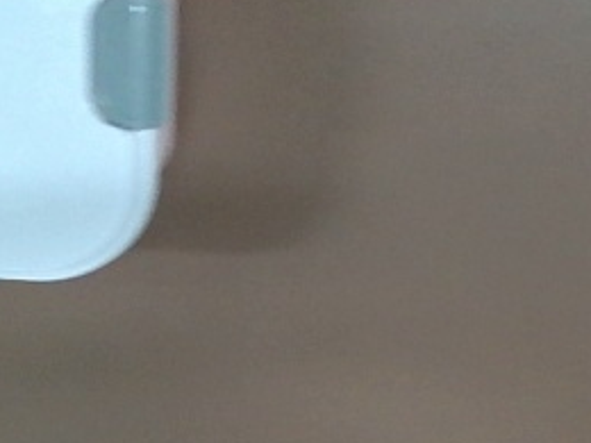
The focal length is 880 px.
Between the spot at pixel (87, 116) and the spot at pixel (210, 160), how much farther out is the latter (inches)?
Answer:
6.2 in
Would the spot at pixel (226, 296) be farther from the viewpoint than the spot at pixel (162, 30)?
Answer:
yes
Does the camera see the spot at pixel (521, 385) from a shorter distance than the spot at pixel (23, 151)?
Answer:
no
